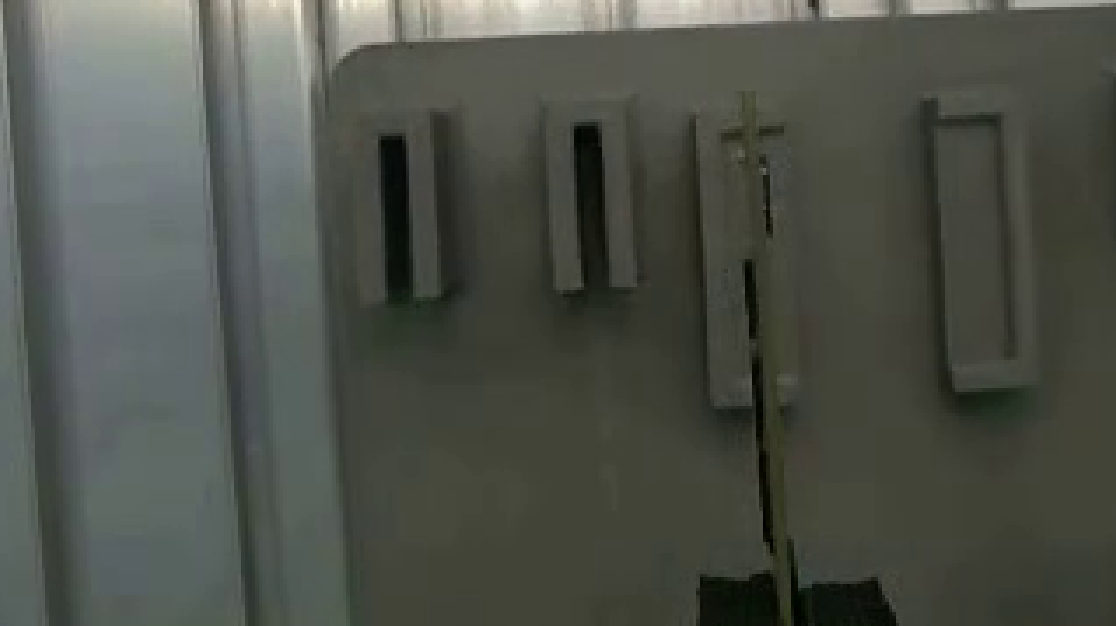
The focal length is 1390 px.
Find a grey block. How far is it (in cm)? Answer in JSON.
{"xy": [974, 127], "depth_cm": 27.5}
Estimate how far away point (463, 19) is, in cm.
28.7
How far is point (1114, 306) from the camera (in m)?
0.284
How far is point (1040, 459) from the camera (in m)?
0.281
